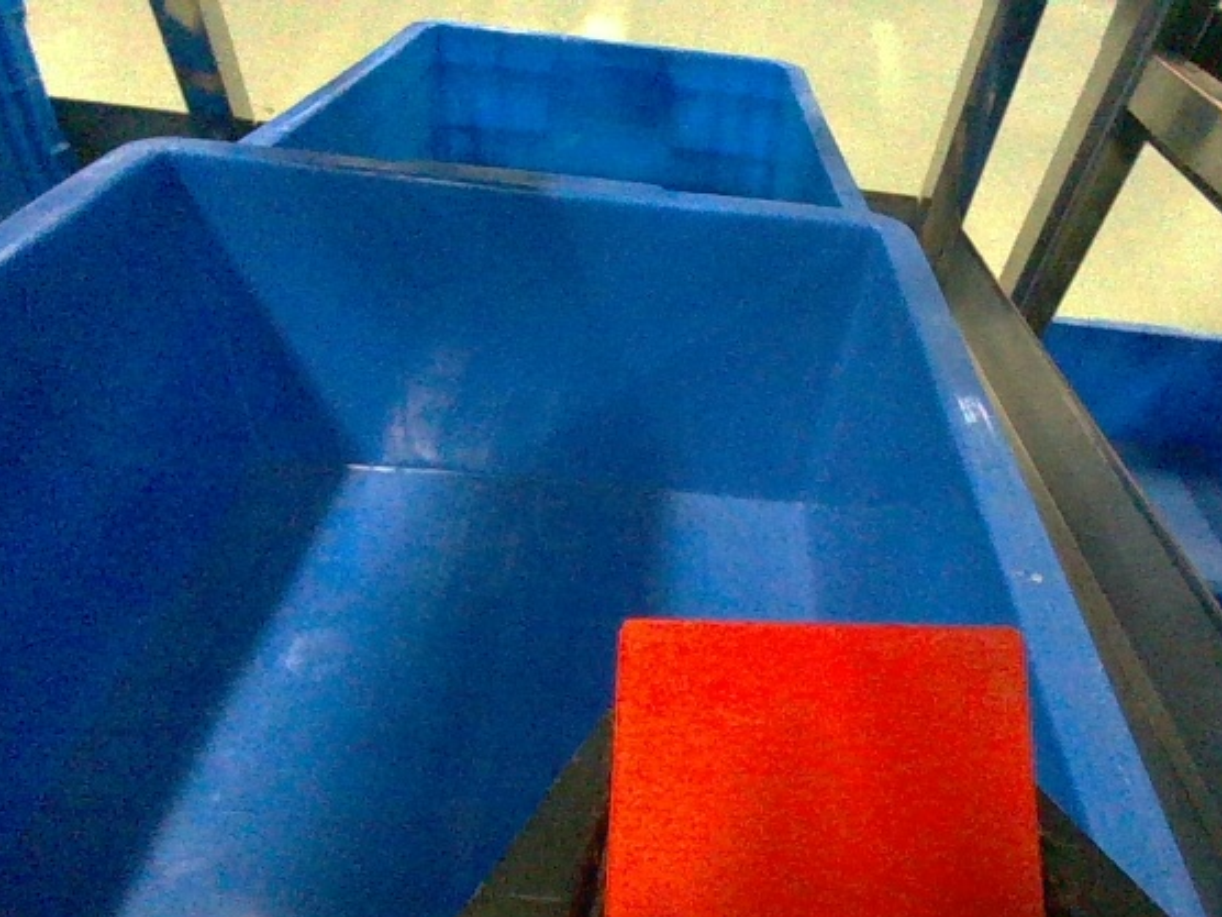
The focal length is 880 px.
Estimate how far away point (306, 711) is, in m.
0.378
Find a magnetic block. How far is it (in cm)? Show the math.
Position in the image: (818, 845)
Endpoints: (607, 836), (1038, 836)
Size in pixels = 1038 - 607 = 431 px
Real size: about 3.6 cm
Distance from the camera = focal length * real size / size in pixels = 880 * 3.6 / 431 = 7.4 cm
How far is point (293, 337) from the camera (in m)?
0.447
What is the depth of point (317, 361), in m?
0.456
